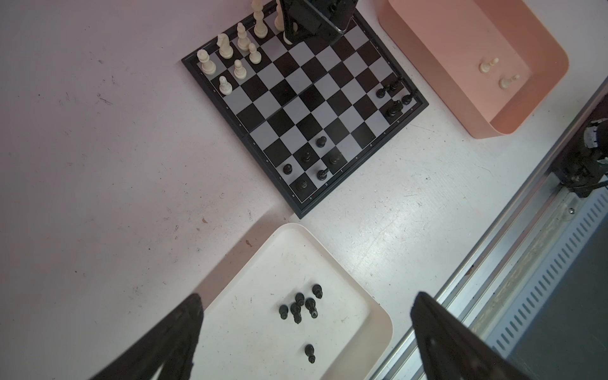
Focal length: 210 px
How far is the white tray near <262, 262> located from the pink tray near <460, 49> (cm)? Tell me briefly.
The distance from the white tray near <262, 262> to the pink tray near <460, 49> is 44.7 centimeters.
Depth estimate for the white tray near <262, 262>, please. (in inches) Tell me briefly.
The white tray near <262, 262> lies at roughly 11.1 inches from the camera.
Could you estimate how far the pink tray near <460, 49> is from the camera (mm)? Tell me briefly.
Seen from the camera, the pink tray near <460, 49> lies at a depth of 355 millimeters.
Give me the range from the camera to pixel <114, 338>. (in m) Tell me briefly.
The range from the camera to pixel <114, 338> is 0.255 meters.
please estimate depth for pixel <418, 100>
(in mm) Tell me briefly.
Relative to the camera, pixel <418, 100> sits at a depth of 315 millimeters.
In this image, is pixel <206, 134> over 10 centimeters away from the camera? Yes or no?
Yes
